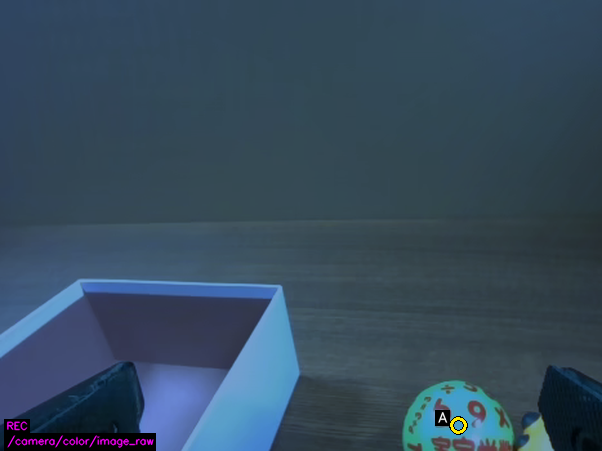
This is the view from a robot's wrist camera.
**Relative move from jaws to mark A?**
0.057 metres to the right, 0.120 metres down and 0.091 metres forward, gripper frame.

